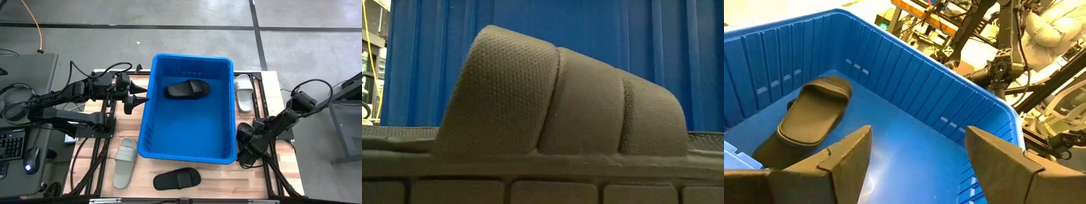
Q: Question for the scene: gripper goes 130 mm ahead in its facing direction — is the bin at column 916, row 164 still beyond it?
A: Yes.
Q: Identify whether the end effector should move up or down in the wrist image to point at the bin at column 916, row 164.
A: Down.
